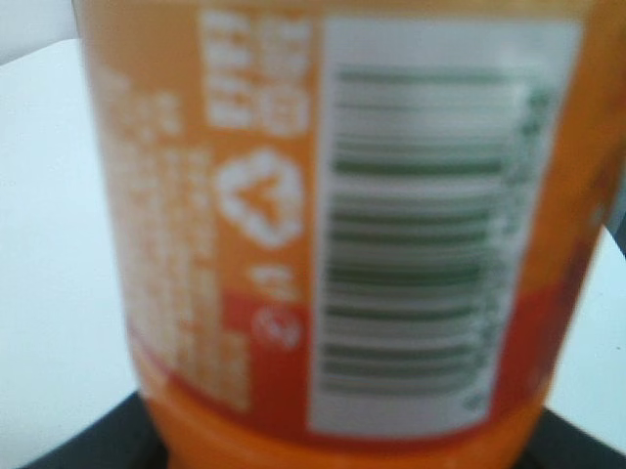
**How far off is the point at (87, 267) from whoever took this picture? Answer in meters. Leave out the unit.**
0.271

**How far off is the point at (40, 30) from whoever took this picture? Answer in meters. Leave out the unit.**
0.607

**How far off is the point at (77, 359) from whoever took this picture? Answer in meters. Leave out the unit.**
0.218

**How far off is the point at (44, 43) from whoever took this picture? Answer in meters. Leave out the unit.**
0.617

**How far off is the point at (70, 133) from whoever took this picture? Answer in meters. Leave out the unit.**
0.407

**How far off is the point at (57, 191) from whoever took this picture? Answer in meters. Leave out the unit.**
0.333

